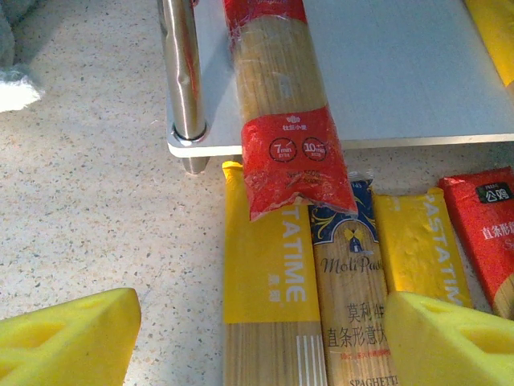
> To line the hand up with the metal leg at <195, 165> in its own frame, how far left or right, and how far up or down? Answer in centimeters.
left: 6.5 cm; down: 4.2 cm
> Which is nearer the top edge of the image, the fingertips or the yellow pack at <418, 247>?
the yellow pack at <418, 247>
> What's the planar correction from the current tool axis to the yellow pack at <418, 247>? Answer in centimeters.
right: 14.7 cm; down: 10.4 cm
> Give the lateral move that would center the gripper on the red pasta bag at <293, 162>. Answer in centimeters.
right: 2.3 cm
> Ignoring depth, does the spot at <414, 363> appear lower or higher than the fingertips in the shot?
lower
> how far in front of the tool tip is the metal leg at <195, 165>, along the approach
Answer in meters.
0.216 m
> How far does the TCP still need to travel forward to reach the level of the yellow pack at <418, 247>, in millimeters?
171 mm
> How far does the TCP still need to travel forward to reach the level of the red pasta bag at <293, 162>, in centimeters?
14.6 cm
